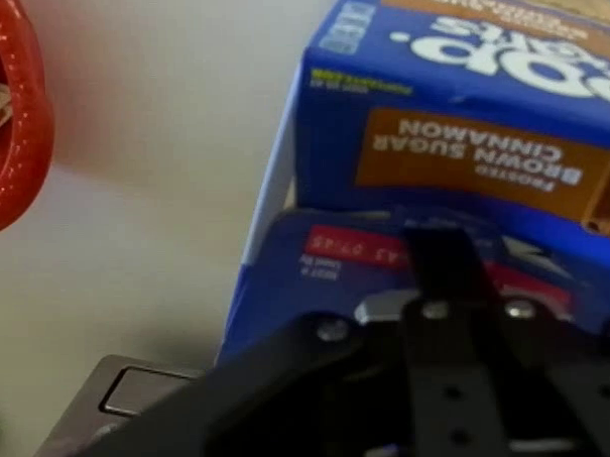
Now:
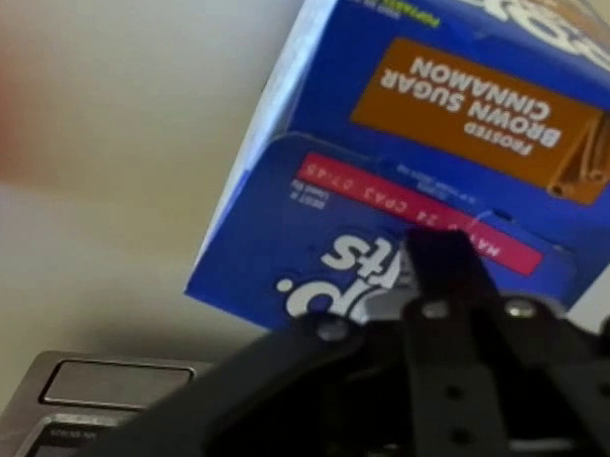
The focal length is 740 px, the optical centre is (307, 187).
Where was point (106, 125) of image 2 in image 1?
[196, 122]
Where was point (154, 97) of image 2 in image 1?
[250, 96]
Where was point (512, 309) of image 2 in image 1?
on the gripper
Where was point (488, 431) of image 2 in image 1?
on the gripper
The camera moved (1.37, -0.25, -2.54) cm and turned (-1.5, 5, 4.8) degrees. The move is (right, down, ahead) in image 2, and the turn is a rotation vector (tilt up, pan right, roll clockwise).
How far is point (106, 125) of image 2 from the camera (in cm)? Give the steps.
Match in image 1: (196, 122)
Lens distortion: small
Without the rotation = (196, 122) rotated by (1.5, -5, -4.8) degrees = (123, 114)
Disparity in x = 123 - 106 = 17 px
Pixels from centre = 123 - 307 = -184 px
Depth = (focal length * move right - pixels from centre * move ahead) / disparity = (740 * 1.37 - (-184) * (-2.54)) / 17 = (1013.8 - 467.36) / 17 = 546.44 / 17 = 32.1 cm
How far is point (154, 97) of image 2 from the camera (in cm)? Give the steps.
Match in image 1: (250, 96)
Lens distortion: small
Without the rotation = (250, 96) rotated by (1.5, -5, -4.8) degrees = (176, 83)
Disparity in x = 176 - 154 = 22 px
Pixels from centre = 176 - 307 = -131 px
Depth = (focal length * move right - pixels from centre * move ahead) / disparity = (740 * 1.37 - (-131) * (-2.54)) / 22 = (1013.8 - 332.74) / 22 = 681.06 / 22 = 31.0 cm
